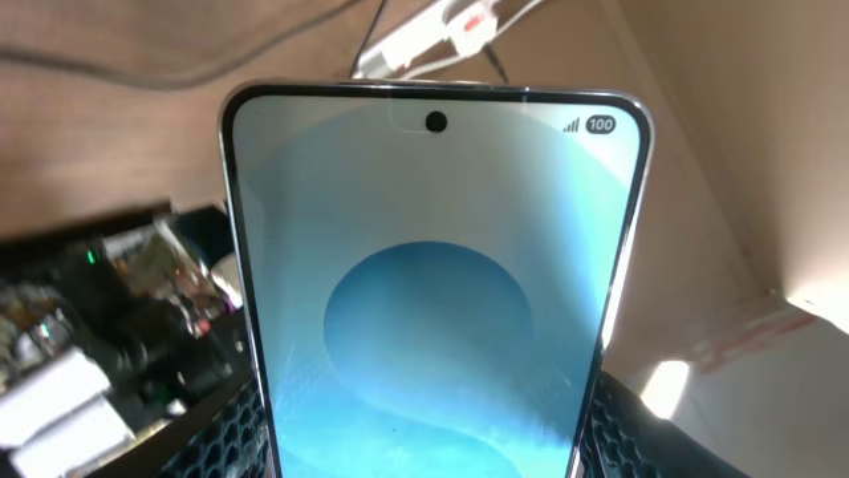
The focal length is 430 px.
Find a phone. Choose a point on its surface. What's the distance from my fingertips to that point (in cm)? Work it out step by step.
Where the fingertips would meet: pixel (420, 392), depth ≈ 9.5 cm
Phone: pixel (434, 199), depth ≈ 7.1 cm
Forward = object depth − fingertip depth = 7.1 − 9.5 = -2.4 cm
Right of the fingertips ≈ 0.2 cm
Down from the fingertips ≈ -4.0 cm
Straight-line distance = √(forward² + right² + down²) = √((-2.4)² + 0.2² + (-4.0)²) = 4.7 cm
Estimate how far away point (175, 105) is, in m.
0.318
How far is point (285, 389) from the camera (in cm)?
8.4
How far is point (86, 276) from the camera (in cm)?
42.2
